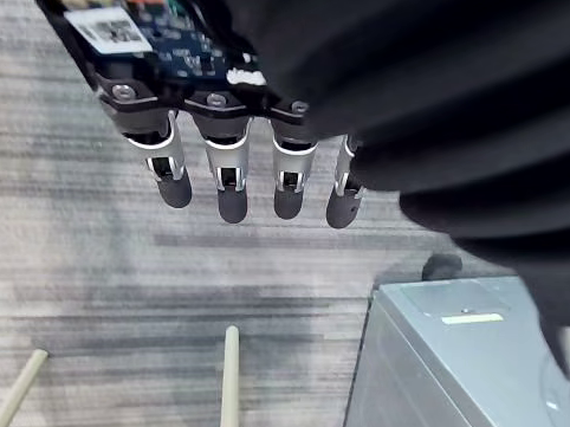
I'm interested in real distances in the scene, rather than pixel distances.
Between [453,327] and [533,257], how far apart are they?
51.7 centimetres

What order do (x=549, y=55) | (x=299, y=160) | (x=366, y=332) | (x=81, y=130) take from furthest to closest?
(x=366, y=332) → (x=81, y=130) → (x=299, y=160) → (x=549, y=55)

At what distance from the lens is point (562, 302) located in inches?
2.86

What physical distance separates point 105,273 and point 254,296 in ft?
0.841

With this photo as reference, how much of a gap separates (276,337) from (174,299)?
21.7 cm

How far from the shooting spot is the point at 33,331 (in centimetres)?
64.0

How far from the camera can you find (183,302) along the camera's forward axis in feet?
2.140

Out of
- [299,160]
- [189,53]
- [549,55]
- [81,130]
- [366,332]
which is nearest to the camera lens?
[549,55]

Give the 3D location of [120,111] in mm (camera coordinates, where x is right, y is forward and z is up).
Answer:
(-50, 115, 31)

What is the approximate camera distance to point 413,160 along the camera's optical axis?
0.070 metres

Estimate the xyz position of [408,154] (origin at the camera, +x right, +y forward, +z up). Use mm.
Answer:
(24, 71, 11)

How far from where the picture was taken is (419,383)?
505 millimetres

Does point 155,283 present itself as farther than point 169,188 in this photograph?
Yes

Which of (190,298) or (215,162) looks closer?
(215,162)

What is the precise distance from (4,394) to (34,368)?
13.6 cm

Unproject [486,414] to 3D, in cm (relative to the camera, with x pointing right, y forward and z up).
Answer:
(22.2, 36.6, -22.1)

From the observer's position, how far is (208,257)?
0.622 metres

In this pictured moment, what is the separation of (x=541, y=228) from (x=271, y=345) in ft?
2.366

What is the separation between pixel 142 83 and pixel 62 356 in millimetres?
747

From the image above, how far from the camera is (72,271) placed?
1.974ft

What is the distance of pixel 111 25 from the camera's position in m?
0.087

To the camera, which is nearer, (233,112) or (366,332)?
(233,112)

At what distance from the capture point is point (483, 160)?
0.198ft
